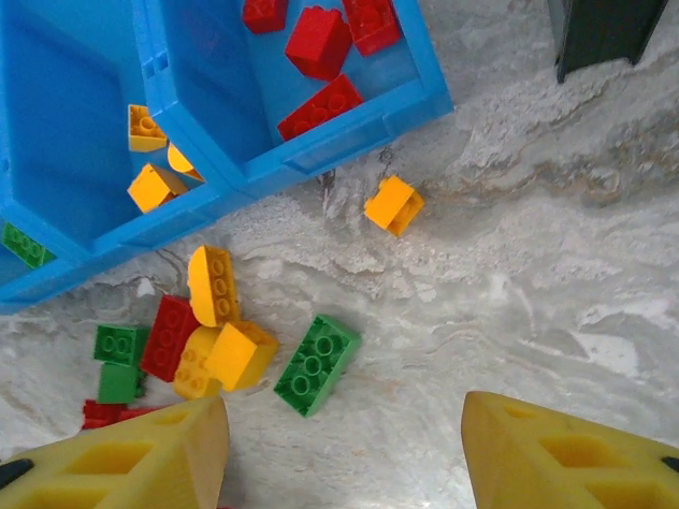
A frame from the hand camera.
**Give me the depth of point x=584, y=411.**
It's roughly 23.7 cm from the lens.

**How much distance separates the camera from point x=573, y=226?**
Around 25.3 cm.

**Guess how far the green brick near x=315, y=364 is from the lens.**
Approximately 29.2 cm.

**how far away is the orange brick near x=392, y=204 from the camera in this shot**
The depth is 26.6 cm.

**distance camera point x=372, y=78**
It's about 31.7 cm away.

**Any idea how far point x=573, y=226 is from the orange brick near x=392, y=204?**
Somewhere around 11.0 cm.

**Point x=649, y=325 is how far from the camera?**
That's 23.1 cm.

**How far into the scene is point x=635, y=174, counting from the camera?**
Roughly 24.3 cm from the viewpoint.

